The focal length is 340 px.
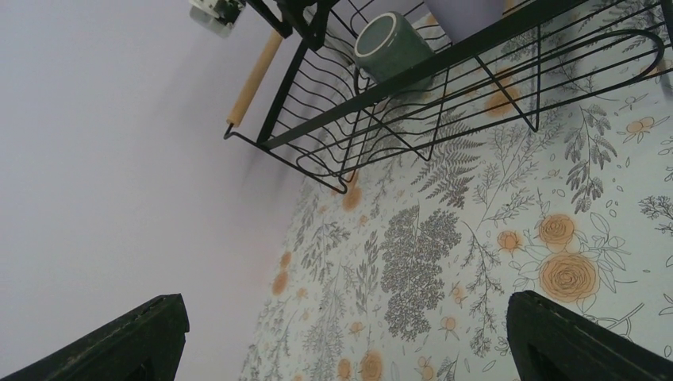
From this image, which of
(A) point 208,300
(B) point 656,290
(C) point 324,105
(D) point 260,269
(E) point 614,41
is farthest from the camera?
(C) point 324,105

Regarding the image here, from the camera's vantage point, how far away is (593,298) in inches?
9.55

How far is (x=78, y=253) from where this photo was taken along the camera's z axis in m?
0.410

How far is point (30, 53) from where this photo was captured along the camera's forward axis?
41.5cm

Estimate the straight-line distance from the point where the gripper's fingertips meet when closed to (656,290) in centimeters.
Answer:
24.2

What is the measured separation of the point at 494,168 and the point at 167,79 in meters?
0.478

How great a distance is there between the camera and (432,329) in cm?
32.2

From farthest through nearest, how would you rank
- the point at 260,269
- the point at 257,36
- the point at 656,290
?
1. the point at 257,36
2. the point at 260,269
3. the point at 656,290

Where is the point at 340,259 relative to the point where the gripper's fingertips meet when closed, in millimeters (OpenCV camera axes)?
(2, 61, 376)

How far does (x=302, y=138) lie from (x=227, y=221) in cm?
23.9

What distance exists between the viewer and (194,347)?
480mm

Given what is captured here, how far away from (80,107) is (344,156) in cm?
37.0

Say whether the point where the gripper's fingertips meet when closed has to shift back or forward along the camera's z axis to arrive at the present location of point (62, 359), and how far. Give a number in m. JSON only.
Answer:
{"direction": "back", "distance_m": 0.035}

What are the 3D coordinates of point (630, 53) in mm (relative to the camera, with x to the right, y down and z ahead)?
(267, -124, 311)

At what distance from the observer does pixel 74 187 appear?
0.419m

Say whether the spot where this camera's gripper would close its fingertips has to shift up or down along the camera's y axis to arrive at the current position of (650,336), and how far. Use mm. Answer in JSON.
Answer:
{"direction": "down", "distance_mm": 58}

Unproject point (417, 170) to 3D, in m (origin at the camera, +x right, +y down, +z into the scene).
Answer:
(0.103, -0.025, 0.444)

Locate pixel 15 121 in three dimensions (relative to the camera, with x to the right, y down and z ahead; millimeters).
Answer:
(-373, -79, 393)

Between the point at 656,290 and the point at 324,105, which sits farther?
the point at 324,105

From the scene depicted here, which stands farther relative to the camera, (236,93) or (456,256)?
(236,93)

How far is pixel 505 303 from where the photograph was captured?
0.285 meters

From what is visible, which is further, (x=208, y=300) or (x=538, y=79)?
(x=208, y=300)

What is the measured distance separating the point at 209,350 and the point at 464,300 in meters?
0.375

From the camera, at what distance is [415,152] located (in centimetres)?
44.5

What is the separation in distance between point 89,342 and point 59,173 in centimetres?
45.2

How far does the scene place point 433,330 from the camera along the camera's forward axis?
320mm

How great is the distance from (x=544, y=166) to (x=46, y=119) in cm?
55.8
